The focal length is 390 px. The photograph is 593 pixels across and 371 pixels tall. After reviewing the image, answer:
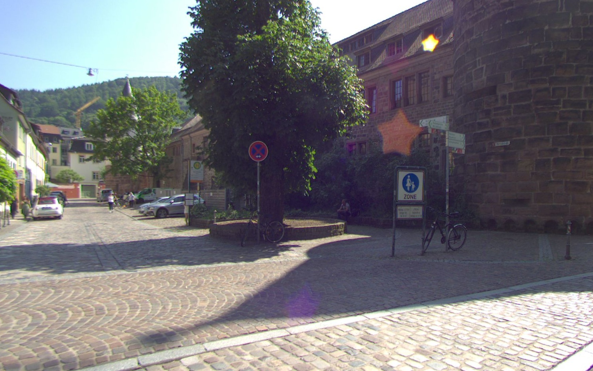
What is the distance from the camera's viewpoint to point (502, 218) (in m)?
15.3

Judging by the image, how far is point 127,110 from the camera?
5261 cm

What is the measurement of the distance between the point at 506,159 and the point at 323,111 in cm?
815

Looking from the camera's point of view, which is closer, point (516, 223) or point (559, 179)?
point (559, 179)

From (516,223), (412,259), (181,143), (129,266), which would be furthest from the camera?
(181,143)

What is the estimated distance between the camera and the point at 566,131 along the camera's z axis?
14.1 meters

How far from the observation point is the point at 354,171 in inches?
779

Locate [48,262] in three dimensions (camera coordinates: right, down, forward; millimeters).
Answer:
(-5239, 1572, 8662)

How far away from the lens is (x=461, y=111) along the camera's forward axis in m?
17.6

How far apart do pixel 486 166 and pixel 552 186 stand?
8.31 ft

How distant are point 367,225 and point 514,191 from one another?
6.23 m

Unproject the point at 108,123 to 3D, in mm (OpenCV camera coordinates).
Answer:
(-23570, -7546, 51322)

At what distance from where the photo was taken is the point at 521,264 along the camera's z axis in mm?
7985

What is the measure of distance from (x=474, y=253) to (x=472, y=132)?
845cm

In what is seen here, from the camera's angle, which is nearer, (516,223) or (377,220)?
(516,223)

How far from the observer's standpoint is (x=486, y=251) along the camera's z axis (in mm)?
10078

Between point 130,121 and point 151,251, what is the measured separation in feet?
157

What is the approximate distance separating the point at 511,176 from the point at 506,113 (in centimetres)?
243

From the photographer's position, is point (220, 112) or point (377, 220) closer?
point (220, 112)

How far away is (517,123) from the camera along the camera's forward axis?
14.9 meters

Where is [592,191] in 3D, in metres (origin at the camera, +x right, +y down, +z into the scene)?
(10.92, 0.21, 13.84)

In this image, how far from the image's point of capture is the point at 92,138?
5345 cm

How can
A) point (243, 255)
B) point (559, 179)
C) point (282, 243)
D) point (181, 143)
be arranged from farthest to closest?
point (181, 143)
point (559, 179)
point (282, 243)
point (243, 255)
